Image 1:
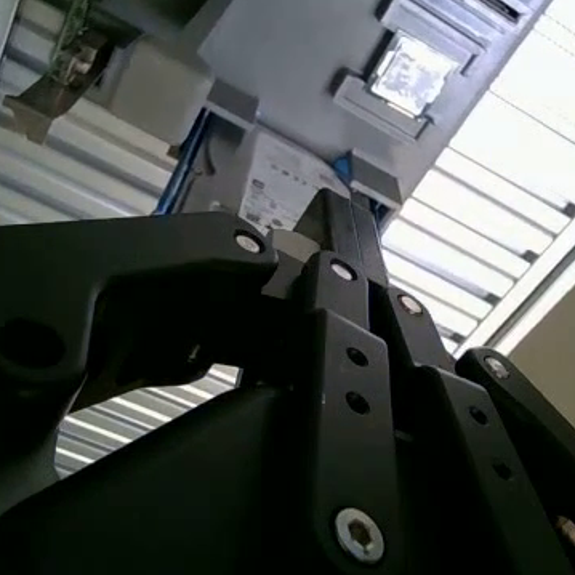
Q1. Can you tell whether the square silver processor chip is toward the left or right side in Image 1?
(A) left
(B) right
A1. (B) right

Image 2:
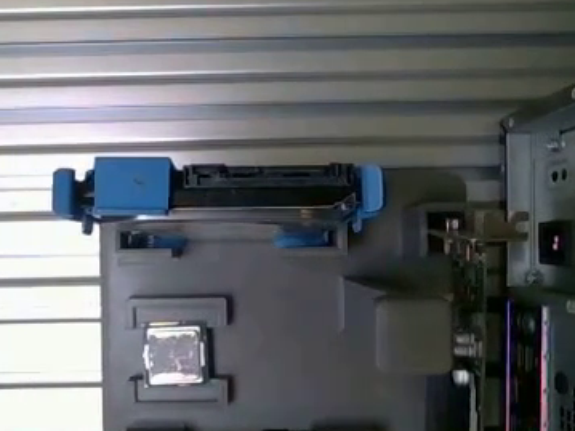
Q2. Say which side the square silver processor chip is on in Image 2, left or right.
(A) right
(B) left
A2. (B) left

